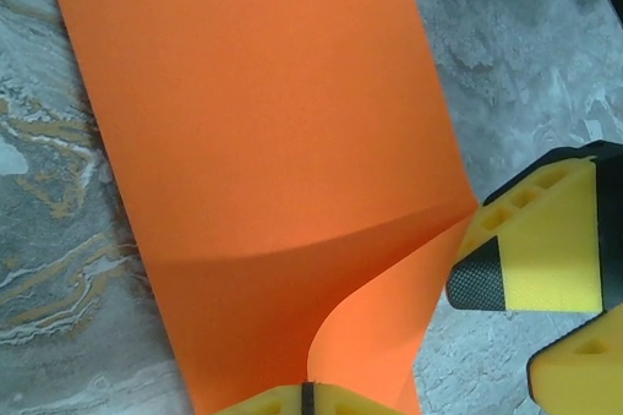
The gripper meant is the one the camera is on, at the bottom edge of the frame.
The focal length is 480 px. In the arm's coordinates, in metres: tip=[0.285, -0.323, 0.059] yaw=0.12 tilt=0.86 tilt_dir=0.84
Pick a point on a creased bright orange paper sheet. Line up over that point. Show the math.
Creased bright orange paper sheet: at (260, 70)
Going straight down, the gripper lands at: (200, 377)
Error right in the picture ≈ 0.010 m
Error up in the picture ≈ 0.081 m
Picture right, in the arm's axes = (cos(yaw), sin(yaw)) = (cos(0.12), sin(0.12)) = (0.993, 0.120)
Picture up, in the arm's axes = (-sin(yaw), cos(yaw)) = (-0.120, 0.993)
Move = error right × picture right + error up × picture up = 0.010 × (0.993, 0.120) + 0.081 × (-0.120, 0.993) = (0.000, 0.082) m
New position = tip + move = (0.285, -0.323) + (0.000, 0.082) = (0.285, -0.241) m
Length of the move = √(0.000² + 0.082²) = 0.082 m
Lined up before the move (within 0.02 m)? 0.082 ≥ 0.02, so no
